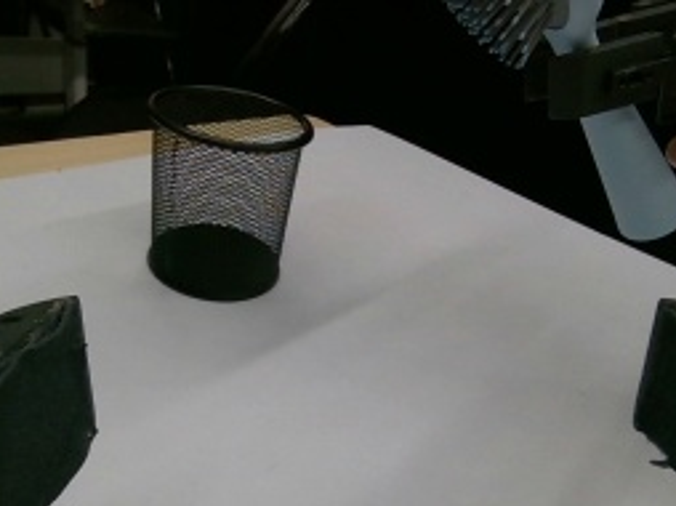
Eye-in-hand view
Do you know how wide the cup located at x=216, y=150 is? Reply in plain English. Close to 0.075 m.
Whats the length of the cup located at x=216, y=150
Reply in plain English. It measures roughly 0.127 m.
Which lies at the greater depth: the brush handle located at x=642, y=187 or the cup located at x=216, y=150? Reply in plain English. That's the cup.
